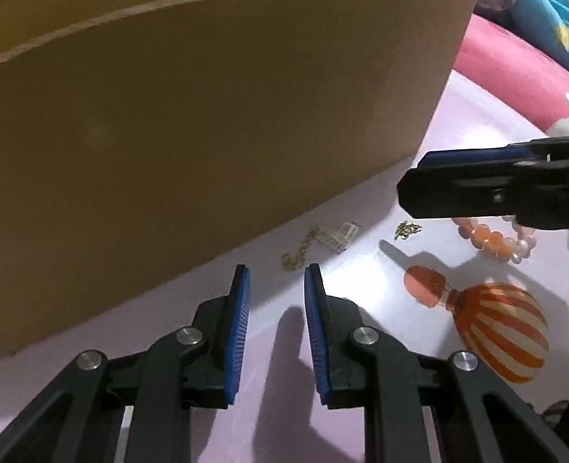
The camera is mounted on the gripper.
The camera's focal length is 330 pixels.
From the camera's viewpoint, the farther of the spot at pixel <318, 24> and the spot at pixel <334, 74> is the spot at pixel <334, 74>.
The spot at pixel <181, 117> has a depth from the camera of 7.6 centimeters.
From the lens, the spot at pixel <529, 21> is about 37.5 centimeters away.
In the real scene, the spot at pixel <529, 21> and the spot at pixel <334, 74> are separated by 59.7 centimeters, point to point.
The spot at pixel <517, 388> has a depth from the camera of 11.3 centimeters.
